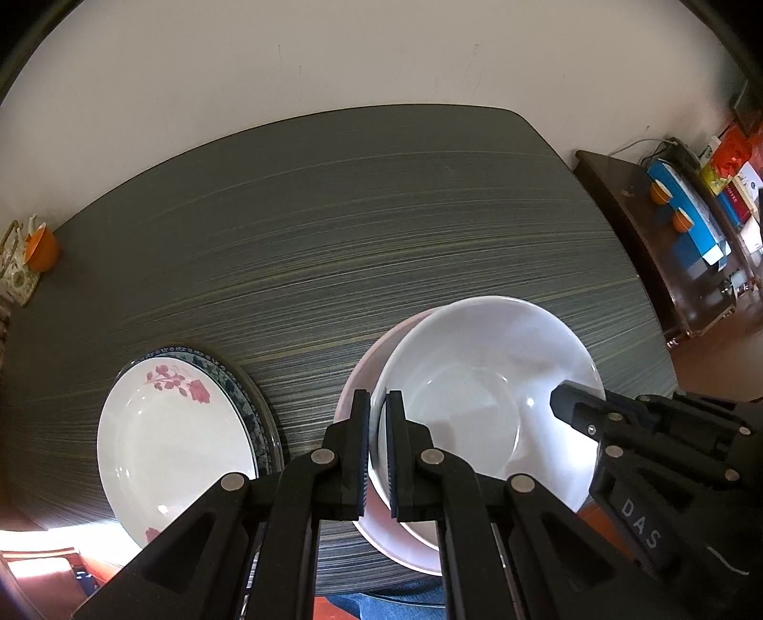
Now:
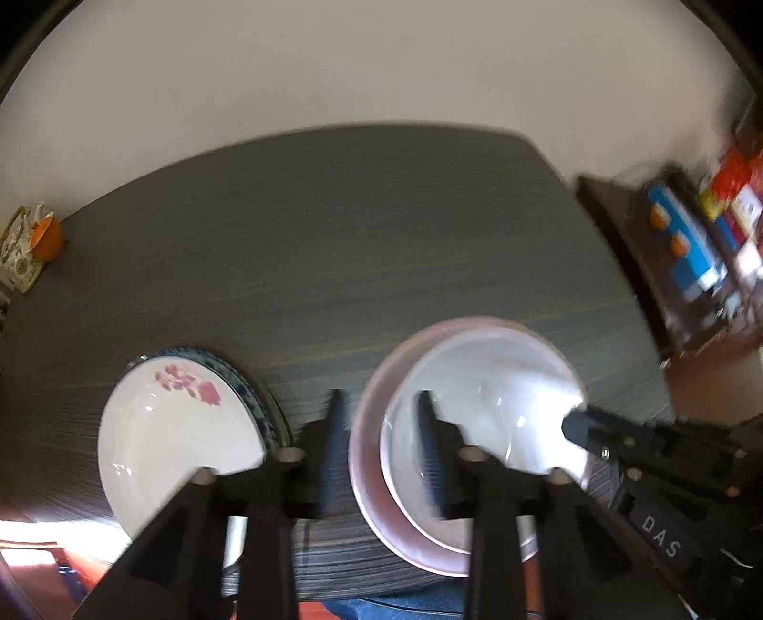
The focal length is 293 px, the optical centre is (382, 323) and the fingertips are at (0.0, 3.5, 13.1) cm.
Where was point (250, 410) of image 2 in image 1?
[237, 407]
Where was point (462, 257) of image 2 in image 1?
[458, 238]
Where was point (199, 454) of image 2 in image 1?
[192, 453]
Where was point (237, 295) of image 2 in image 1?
[228, 291]
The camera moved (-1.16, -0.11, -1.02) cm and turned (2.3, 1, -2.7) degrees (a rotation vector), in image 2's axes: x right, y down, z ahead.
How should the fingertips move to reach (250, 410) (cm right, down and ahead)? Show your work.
In image 1: (237, 407)
Lens distortion: too large to triangulate
Estimated depth ≈ 18.7 cm
Right of the camera ≈ -9.4 cm
Down from the camera ≈ 6.2 cm
Offset = (right, down, depth) - fingertips = (-9.4, 6.2, 18.7) - (0.0, 3.5, 13.1) = (-9.4, 2.7, 5.6) cm
Would closing now pinch that exact spot? no
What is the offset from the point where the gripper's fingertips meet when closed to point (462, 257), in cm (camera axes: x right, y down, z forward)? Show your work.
In image 1: (458, 238)
Lens distortion: small
With the camera's turn undone = (458, 238) rotated by (-2.3, -1, 2.7) degrees = (455, 254)
Parallax in x = 455 - 462 = -7 px, too small to triangulate
Estimated depth ≈ 29.1 cm
Right of the camera ≈ 8.3 cm
Down from the camera ≈ -6.9 cm
Offset = (right, down, depth) - fingertips = (8.3, -6.9, 29.1) - (0.0, 3.5, 13.1) = (8.3, -10.4, 16.0) cm
Would closing now pinch that exact spot? no
